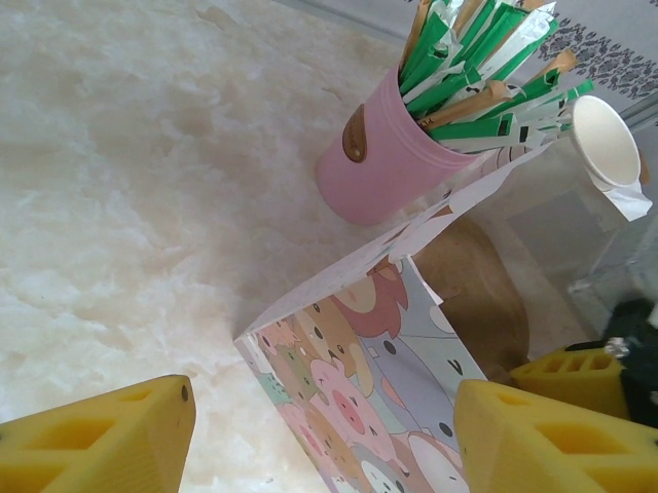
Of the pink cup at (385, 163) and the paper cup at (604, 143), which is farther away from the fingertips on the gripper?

the paper cup

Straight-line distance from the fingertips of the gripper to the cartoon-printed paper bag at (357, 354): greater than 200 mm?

nope

